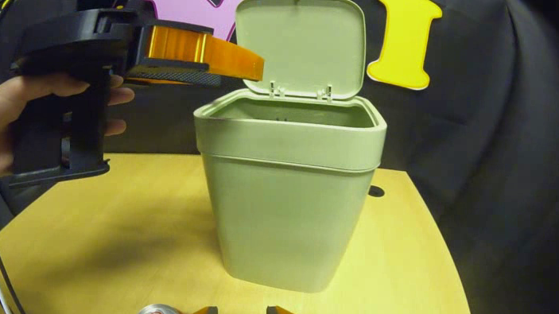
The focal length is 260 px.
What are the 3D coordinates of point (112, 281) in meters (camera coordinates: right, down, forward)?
(-0.271, 0.223, 0.302)

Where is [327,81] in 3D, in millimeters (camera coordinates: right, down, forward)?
(76, -134, 374)

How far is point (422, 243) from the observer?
42.5 centimetres

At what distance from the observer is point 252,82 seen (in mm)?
402

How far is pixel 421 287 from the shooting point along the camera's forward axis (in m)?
0.32

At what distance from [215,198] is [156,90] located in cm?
49.0

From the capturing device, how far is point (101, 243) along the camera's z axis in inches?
15.18

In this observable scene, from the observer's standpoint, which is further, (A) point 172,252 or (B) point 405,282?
(A) point 172,252

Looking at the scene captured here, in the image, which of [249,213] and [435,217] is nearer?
[249,213]

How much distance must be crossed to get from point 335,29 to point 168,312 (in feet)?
1.49

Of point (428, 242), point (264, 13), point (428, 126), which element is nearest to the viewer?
point (264, 13)

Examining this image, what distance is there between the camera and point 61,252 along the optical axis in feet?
1.12

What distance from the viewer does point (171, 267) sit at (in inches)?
13.88

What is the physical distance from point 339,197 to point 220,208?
0.450 feet

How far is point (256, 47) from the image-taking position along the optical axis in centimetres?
36.9

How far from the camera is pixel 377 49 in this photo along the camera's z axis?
0.49m

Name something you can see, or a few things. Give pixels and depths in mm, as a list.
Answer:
- light wood-grain desk [110, 243]: 388 mm

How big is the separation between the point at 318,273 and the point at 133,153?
0.79m
